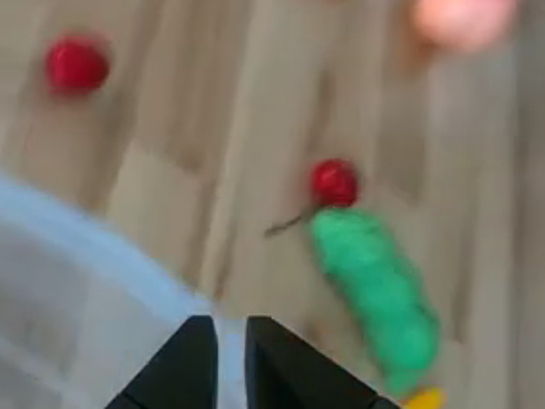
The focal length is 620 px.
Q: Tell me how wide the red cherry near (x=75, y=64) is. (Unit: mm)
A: 21
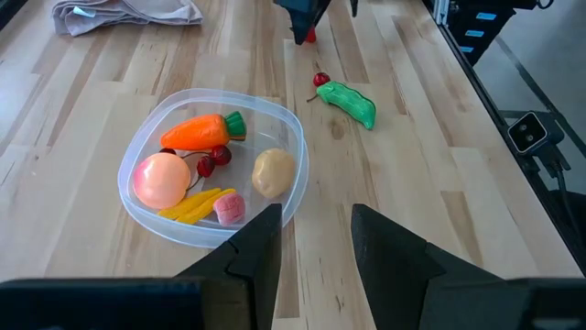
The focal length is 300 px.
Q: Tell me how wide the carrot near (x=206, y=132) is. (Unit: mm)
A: 36
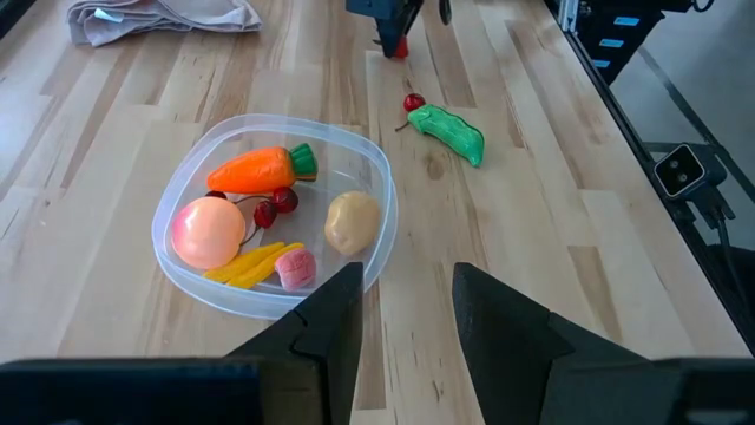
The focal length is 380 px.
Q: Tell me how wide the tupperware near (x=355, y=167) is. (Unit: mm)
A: 207
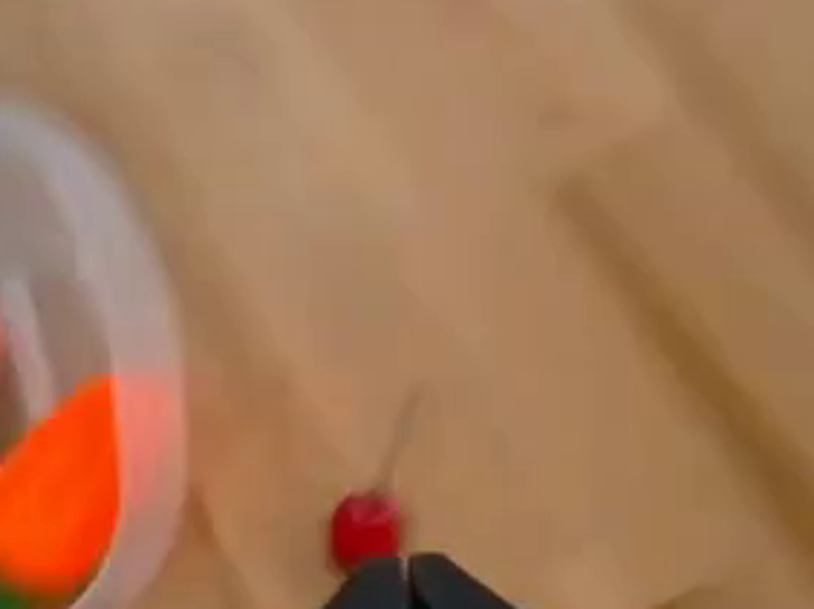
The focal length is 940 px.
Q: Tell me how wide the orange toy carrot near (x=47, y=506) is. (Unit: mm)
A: 36
